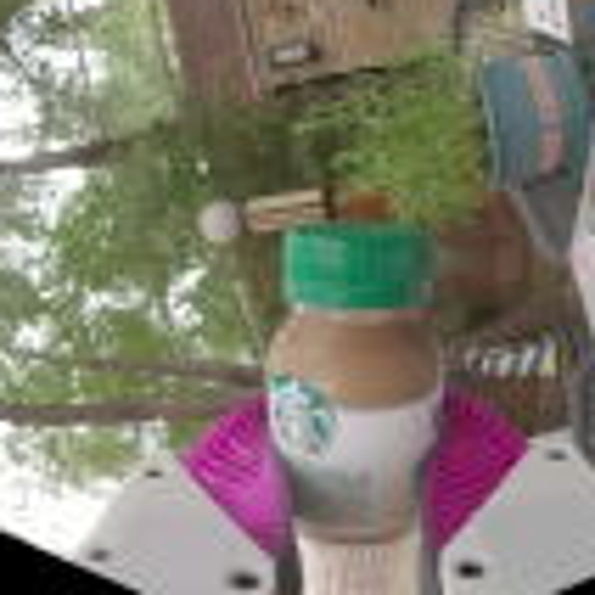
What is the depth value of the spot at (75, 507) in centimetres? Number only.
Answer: 384
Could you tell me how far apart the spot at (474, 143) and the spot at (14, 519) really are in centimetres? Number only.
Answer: 559
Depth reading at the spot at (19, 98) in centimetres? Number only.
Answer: 314
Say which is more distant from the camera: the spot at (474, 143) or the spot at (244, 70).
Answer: spot at (244, 70)
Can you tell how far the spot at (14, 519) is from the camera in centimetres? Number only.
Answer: 413
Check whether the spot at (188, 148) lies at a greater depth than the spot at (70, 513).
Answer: No.
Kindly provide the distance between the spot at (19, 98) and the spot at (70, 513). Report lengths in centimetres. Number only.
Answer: 361
